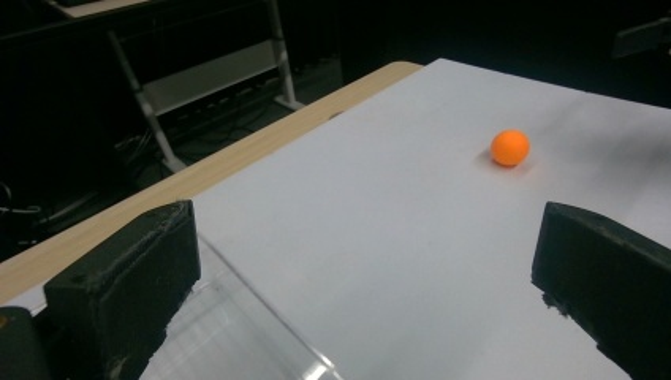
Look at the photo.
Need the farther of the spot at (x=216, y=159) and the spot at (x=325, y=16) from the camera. the spot at (x=325, y=16)
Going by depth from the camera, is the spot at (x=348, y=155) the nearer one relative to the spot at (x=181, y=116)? yes
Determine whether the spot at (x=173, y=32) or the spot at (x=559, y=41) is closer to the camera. the spot at (x=559, y=41)
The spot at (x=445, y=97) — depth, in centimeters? 53.7 centimetres
